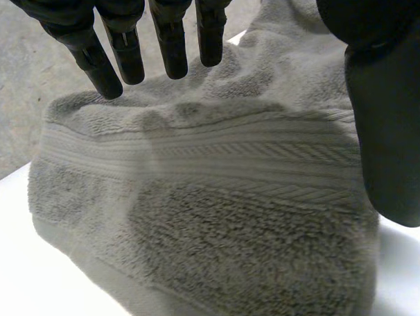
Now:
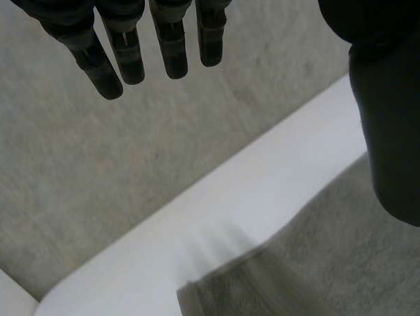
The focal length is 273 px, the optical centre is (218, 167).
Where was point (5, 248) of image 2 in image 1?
out of view
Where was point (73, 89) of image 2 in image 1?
out of view
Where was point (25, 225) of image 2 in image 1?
out of view
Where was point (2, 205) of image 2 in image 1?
out of view
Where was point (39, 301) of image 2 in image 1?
out of view
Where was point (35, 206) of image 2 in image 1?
out of view
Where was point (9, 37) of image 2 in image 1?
out of view
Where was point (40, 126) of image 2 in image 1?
out of view
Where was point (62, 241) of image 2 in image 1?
out of view
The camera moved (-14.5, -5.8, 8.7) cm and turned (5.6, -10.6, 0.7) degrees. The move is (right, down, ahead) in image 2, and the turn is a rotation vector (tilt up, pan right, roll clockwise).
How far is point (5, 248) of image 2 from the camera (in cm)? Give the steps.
Same point in image 1: out of view, so can't triangulate
Estimated depth ≈ 50.3 cm
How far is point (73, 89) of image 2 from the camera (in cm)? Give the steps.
Same point in image 1: out of view, so can't triangulate
Estimated depth ≈ 49.8 cm
